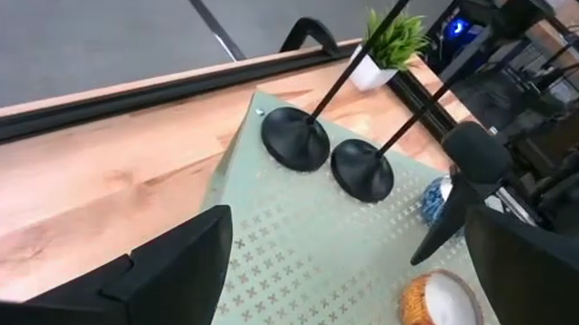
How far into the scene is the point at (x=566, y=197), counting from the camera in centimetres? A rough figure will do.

Around 22 cm

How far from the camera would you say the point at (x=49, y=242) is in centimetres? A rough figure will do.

Around 39 cm

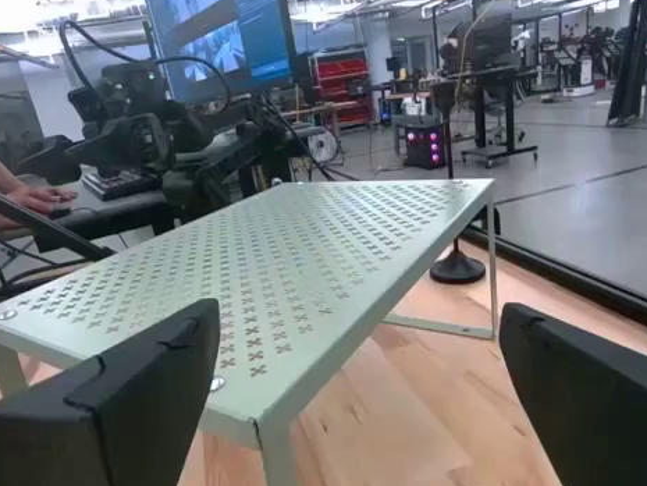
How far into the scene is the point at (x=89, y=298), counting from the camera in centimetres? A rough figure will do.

Around 26 cm

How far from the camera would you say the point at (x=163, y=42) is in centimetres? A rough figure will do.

Around 137 cm

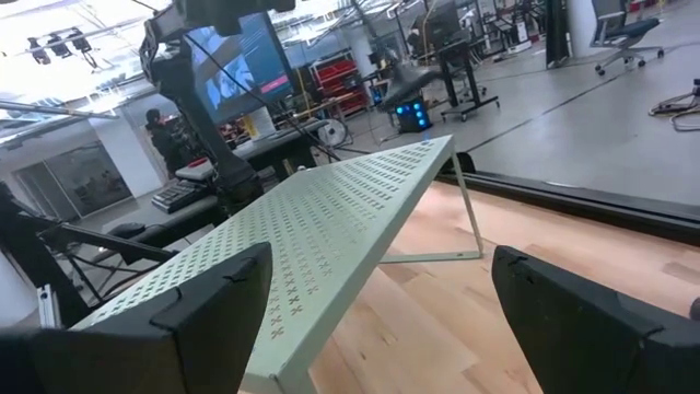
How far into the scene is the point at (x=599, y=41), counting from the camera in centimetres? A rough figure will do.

Around 424 cm

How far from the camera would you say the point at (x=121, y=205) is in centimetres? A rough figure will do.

Around 430 cm

